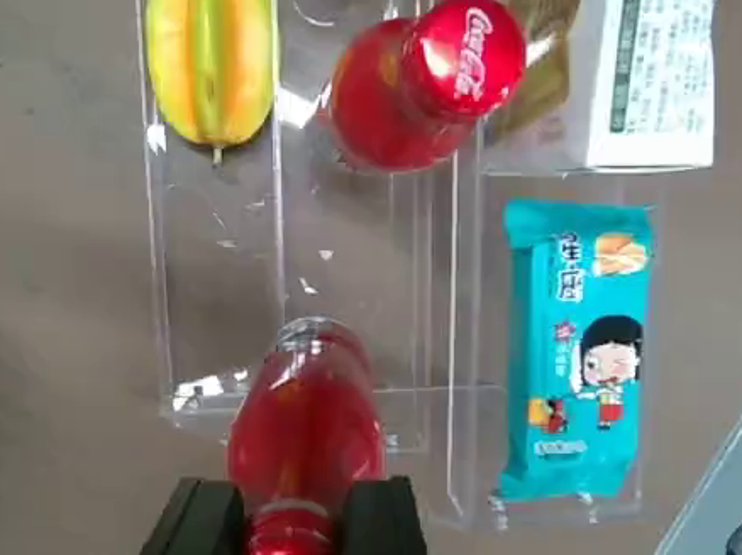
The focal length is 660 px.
Input: What size is the blue snack packet along its longest edge?
Output: 4.6 inches
Input: Between the printed box near [620, 27] and the pointed yellow fruit near [210, 41], what's the distance?
Output: 8.7 inches
Input: I'd like to know the width of the blue snack packet.
Output: 2.0 inches
Input: The blue snack packet — depth?
Output: 9.7 inches
